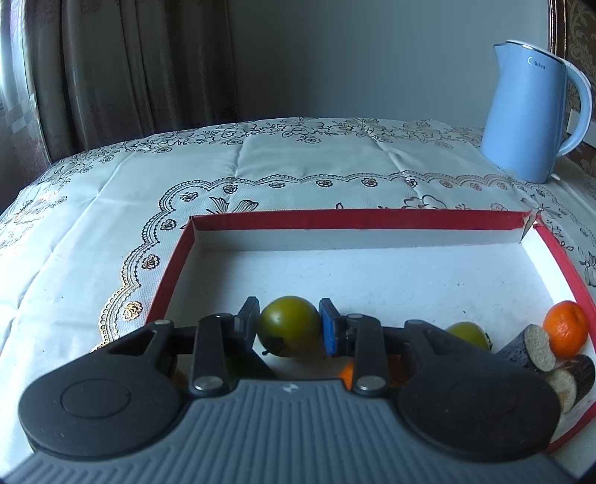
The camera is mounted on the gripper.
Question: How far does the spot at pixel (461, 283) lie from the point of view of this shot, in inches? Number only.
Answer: 7.2

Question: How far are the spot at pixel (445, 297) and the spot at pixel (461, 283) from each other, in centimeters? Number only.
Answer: 2.2

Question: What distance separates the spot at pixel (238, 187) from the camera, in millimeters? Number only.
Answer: 302

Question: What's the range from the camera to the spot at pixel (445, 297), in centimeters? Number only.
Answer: 17.6

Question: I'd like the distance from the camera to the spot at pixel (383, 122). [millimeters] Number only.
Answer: 496

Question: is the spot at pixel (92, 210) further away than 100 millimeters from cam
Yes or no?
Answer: Yes.

